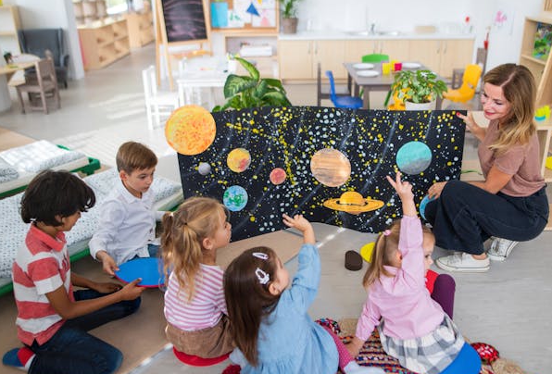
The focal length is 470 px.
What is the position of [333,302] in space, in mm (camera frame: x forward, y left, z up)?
(2635, -324, -642)

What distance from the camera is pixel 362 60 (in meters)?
6.02

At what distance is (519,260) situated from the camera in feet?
9.64

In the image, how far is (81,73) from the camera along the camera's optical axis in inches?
333

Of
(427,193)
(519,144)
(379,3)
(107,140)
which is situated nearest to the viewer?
(519,144)

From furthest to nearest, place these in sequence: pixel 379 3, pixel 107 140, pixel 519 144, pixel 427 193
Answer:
pixel 379 3 > pixel 107 140 > pixel 427 193 > pixel 519 144

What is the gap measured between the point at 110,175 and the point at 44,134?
2.39m

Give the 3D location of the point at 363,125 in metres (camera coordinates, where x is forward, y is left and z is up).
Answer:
(2.96, -0.56, 0.39)

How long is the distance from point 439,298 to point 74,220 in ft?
5.77

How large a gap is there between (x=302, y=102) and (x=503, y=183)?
13.7 feet

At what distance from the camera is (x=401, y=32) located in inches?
296

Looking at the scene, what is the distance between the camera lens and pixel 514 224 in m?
2.67

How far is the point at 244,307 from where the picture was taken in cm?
172

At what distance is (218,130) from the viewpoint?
2.91 meters

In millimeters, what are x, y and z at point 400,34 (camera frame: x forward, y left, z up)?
(7268, -1962, 2398)

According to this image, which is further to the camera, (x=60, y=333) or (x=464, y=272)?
(x=464, y=272)

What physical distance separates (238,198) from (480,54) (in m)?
4.23

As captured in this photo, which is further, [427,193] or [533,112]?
[427,193]

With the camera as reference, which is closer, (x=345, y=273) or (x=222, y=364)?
(x=222, y=364)

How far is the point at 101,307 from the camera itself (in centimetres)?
235

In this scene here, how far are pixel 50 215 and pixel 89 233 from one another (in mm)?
1033

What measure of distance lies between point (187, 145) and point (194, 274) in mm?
1071

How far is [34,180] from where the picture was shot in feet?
6.83
